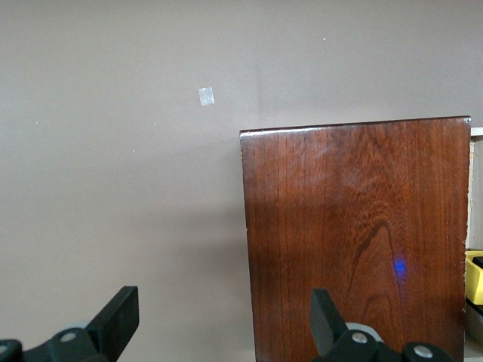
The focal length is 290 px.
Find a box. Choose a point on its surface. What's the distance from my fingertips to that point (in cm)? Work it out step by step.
Where the fingertips would meet: pixel (225, 294), depth ≈ 16.4 cm
Box: pixel (354, 241), depth ≈ 33.8 cm
Forward = object depth − fingertip depth = 33.8 − 16.4 = 17.4 cm
Right of the fingertips ≈ 13.8 cm
Down from the fingertips ≈ 0.4 cm
Straight-line distance = √(forward² + right² + down²) = √(17.4² + 13.8² + 0.4²) = 22.2 cm
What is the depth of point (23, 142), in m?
0.533
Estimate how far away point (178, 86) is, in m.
0.517
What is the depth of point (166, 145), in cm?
53.1
